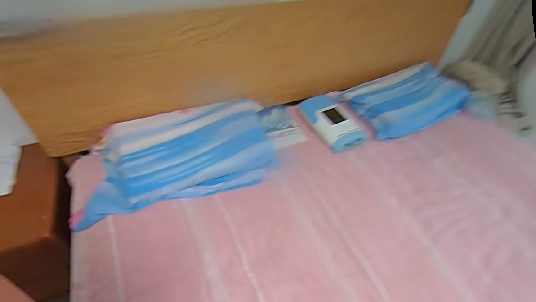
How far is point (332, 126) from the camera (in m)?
1.115
